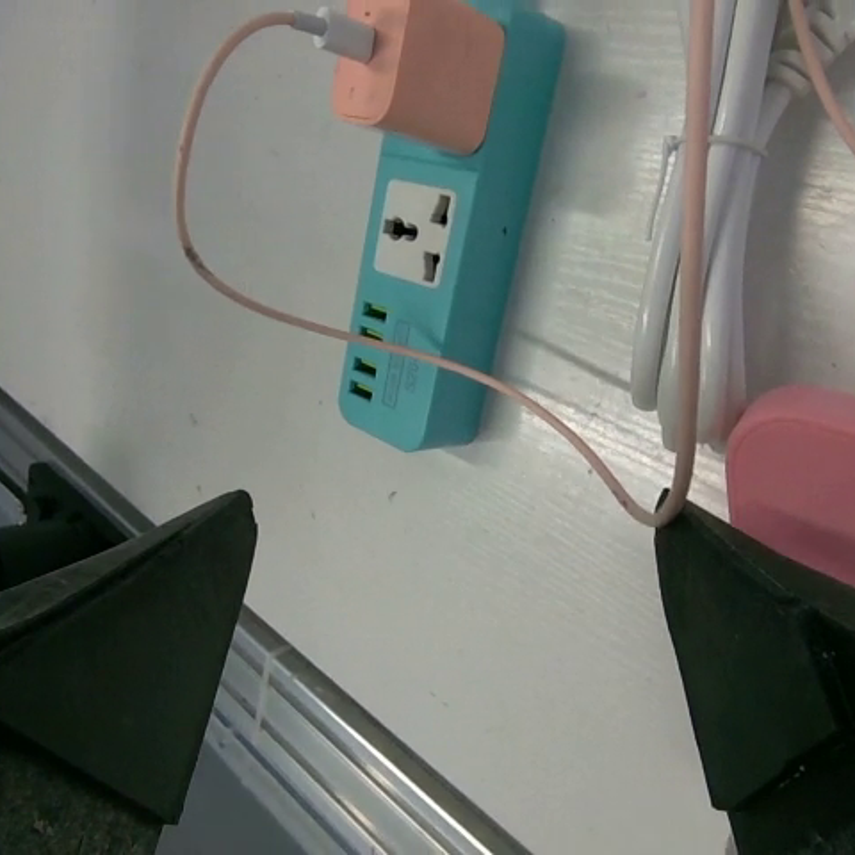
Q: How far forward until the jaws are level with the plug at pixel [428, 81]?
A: roughly 4.8 in
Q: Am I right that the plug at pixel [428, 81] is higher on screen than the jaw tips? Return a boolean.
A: true
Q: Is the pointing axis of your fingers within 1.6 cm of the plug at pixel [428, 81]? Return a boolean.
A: false
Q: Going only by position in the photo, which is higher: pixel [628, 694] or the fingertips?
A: the fingertips
